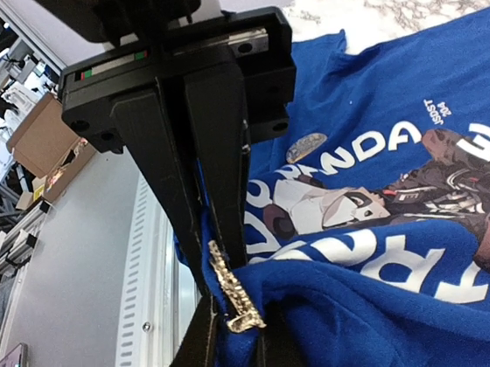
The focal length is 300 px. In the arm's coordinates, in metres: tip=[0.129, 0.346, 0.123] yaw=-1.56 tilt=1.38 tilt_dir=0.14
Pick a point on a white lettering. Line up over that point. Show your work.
White lettering: at (396, 255)
Spot straight below the gripper: (325, 353)
Gap right in the picture ≈ 0.058 m
Gap up in the picture ≈ 0.008 m
Picture right, in the arm's axes = (cos(yaw), sin(yaw)) = (cos(-1.56), sin(-1.56)) = (0.011, -1.000)
Picture up, in the arm's axes = (-sin(yaw), cos(yaw)) = (1.000, 0.011)
Move = gap right * picture right + gap up * picture up = 0.058 * (0.011, -1.000) + 0.008 * (1.000, 0.011) = (0.009, -0.058) m
Target = tip + move = (0.129, 0.346) + (0.009, -0.058) = (0.138, 0.288) m
Distance to move = sqrt(0.009^2 + (-0.058)^2) = 0.059 m
Lined up before the move (within 0.02 m)? 0.059 >= 0.02, so no
